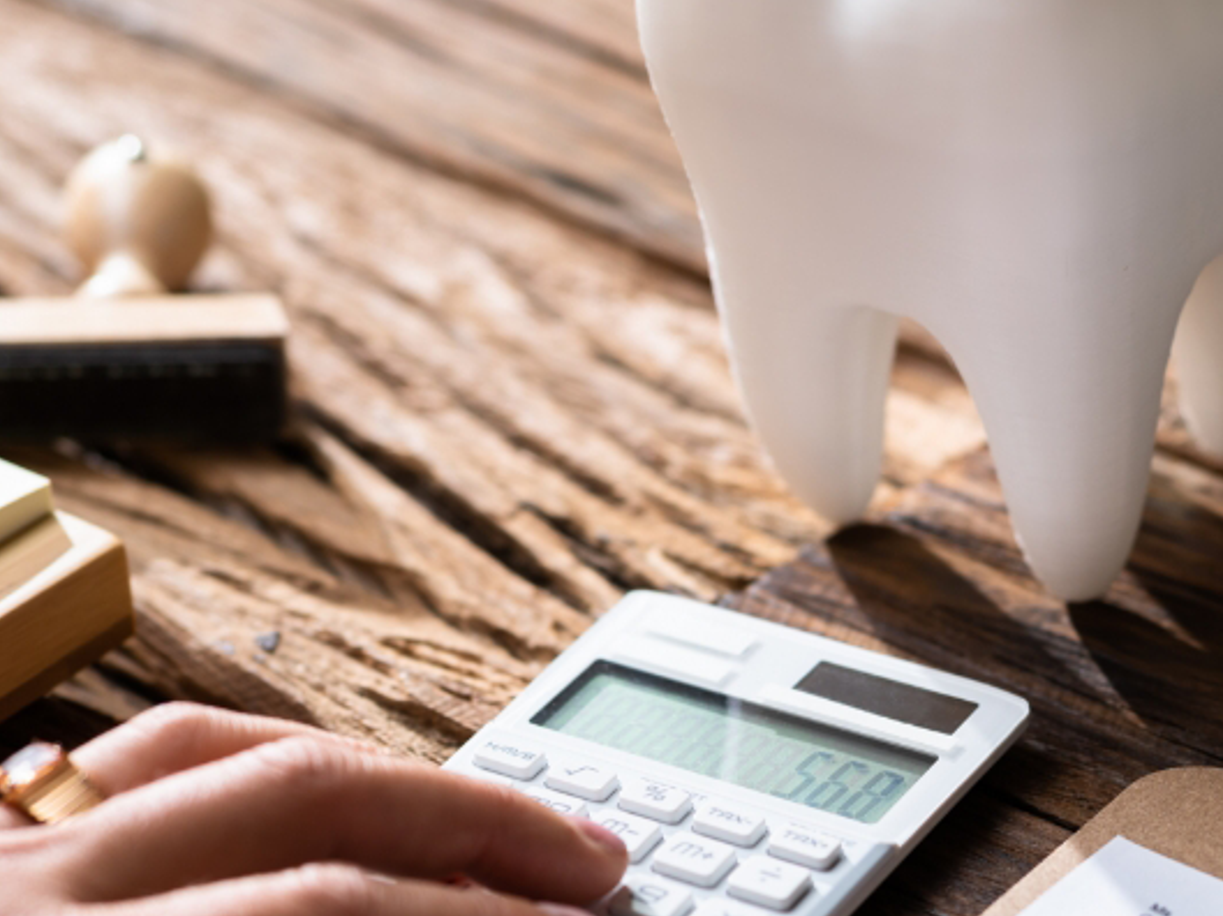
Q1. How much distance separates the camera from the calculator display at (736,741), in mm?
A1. Close to 614 millimeters.

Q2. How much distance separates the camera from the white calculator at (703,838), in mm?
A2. Close to 581 millimeters.

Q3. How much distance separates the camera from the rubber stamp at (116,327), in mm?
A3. Close to 737 millimeters.

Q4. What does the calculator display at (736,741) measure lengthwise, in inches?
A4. It's 2.9 inches long.

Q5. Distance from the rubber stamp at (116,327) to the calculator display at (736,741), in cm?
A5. Estimated: 22.4 centimeters.

